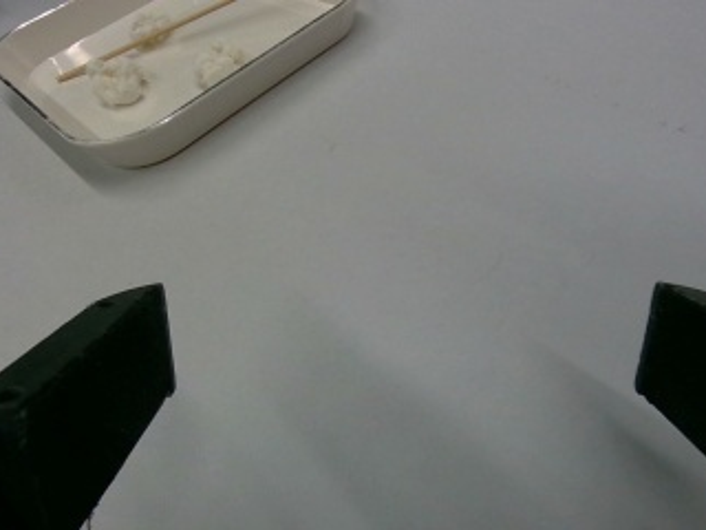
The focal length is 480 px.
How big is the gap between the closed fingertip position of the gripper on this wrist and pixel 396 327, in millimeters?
19

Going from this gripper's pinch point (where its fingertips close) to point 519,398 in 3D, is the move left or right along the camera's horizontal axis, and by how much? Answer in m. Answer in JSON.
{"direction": "right", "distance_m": 0.029}

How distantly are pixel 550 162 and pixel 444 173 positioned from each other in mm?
34

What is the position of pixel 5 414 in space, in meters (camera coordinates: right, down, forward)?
(-0.038, 0.016, 0.052)

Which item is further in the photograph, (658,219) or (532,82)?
(532,82)

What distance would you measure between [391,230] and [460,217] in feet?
0.070

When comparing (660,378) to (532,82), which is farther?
(532,82)

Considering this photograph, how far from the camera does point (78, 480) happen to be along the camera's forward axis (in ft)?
0.201

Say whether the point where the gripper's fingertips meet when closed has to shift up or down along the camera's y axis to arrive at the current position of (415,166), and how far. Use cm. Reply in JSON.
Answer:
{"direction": "up", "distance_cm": 4.0}

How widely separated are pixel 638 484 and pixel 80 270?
0.554 feet

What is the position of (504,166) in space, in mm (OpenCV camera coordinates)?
(50, -33, 158)

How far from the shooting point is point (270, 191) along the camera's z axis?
0.555 feet

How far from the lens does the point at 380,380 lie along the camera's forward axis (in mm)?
120

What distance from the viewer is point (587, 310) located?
12.2 cm

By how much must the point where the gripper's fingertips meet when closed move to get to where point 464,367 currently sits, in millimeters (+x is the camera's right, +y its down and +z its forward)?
(17, 19, 6)

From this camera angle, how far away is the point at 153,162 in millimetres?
188

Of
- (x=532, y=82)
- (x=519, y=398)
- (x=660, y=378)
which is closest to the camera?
(x=660, y=378)

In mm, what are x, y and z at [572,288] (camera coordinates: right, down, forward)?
(59, 6, 127)

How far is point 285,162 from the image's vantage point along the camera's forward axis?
0.177 metres

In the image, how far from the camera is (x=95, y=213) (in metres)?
0.178

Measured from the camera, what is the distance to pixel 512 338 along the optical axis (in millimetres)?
121

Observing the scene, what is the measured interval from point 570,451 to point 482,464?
0.063 feet

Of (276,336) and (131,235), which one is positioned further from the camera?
(131,235)

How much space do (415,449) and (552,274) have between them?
60 millimetres

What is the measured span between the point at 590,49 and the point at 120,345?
20.0cm

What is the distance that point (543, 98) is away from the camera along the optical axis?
176mm

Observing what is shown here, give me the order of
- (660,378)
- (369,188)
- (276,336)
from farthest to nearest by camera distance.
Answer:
1. (369,188)
2. (276,336)
3. (660,378)
